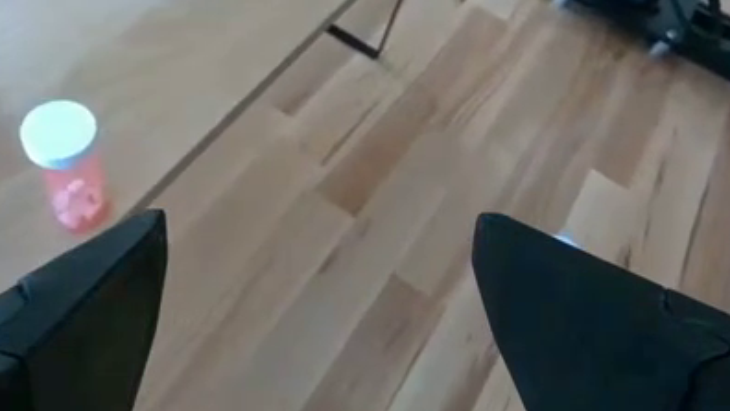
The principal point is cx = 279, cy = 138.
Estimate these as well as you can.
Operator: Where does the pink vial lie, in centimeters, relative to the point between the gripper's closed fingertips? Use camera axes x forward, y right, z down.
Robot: [10.3, -8.8, -2.2]
